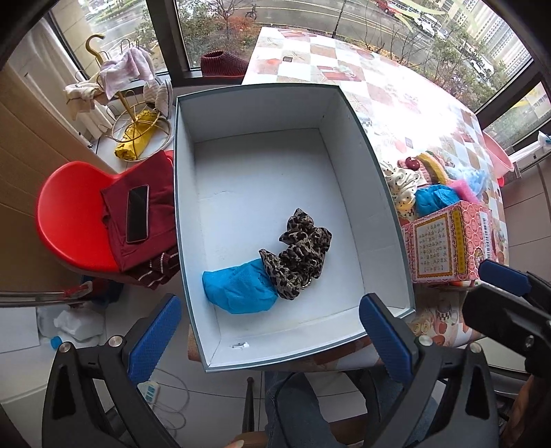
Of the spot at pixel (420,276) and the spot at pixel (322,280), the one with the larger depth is the spot at pixel (322,280).
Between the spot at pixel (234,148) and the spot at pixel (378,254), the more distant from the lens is the spot at pixel (234,148).
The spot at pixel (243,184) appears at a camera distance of 10.9 inches.
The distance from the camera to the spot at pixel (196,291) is 7.1 inches.
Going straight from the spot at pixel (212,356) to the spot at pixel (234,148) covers 10.5 inches.
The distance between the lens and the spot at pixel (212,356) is 6.7 inches.
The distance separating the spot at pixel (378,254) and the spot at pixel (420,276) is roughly 2.4 inches.
